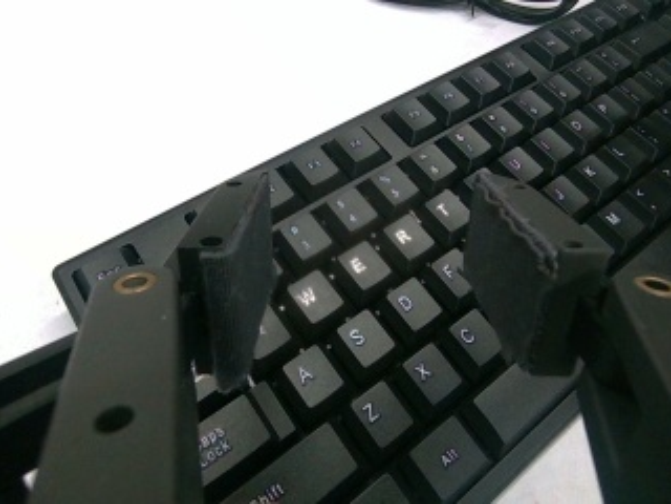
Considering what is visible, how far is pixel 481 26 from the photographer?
247mm

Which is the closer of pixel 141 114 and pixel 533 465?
pixel 533 465

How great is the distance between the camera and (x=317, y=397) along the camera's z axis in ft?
0.405

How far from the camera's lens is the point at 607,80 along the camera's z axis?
0.197 metres

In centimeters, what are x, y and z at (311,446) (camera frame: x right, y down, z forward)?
(-0.6, 5.1, 11.9)

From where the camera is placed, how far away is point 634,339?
0.063m

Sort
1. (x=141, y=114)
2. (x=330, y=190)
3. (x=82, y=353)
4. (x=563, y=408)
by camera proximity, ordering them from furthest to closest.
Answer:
(x=141, y=114), (x=330, y=190), (x=563, y=408), (x=82, y=353)

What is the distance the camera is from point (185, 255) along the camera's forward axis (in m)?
0.078

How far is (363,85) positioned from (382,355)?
0.137 metres

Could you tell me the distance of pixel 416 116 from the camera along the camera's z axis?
6.92 inches

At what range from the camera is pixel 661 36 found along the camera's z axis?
216 millimetres

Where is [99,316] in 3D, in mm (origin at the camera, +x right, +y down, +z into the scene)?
(-36, 10, 69)

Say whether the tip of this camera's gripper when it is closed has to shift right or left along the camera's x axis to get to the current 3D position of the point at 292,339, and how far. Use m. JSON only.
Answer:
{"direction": "left", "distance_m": 0.018}

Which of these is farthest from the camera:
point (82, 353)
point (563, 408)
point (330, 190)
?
point (330, 190)

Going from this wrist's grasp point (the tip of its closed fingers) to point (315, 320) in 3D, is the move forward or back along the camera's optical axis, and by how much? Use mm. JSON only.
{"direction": "forward", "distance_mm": 26}

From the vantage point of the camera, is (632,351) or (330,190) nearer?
(632,351)

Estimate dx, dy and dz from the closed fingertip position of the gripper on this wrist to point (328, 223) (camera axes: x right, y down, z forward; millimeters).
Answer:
(-8, -5, 46)

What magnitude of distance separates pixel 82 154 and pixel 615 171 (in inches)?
8.23

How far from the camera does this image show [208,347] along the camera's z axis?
83mm

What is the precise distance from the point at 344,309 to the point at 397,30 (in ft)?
0.558

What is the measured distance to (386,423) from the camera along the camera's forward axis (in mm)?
122

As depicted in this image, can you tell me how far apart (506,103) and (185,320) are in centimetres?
16.2

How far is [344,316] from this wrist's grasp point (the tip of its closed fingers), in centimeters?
4.0

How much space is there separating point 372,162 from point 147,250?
0.083 m

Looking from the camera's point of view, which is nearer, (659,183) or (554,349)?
(554,349)

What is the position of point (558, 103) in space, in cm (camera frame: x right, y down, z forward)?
(9.4, -6.2, 18.9)

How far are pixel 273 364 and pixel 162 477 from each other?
0.278ft
